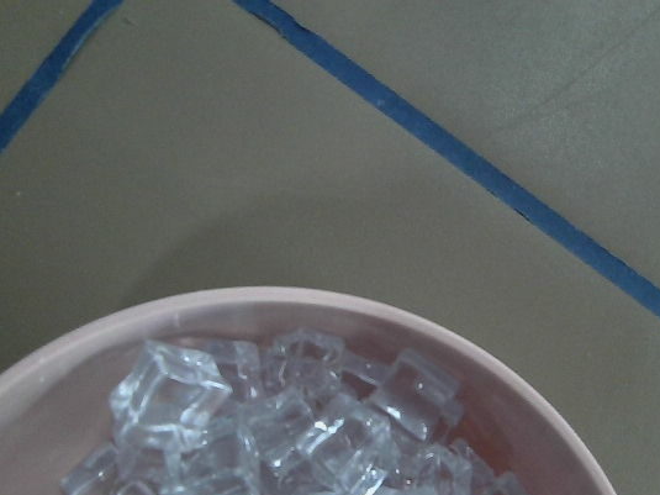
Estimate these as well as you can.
Q: What's the actual width across the ice at pixel (x=165, y=401) in millimeters? A rough figure will do. Just the number.
A: 27
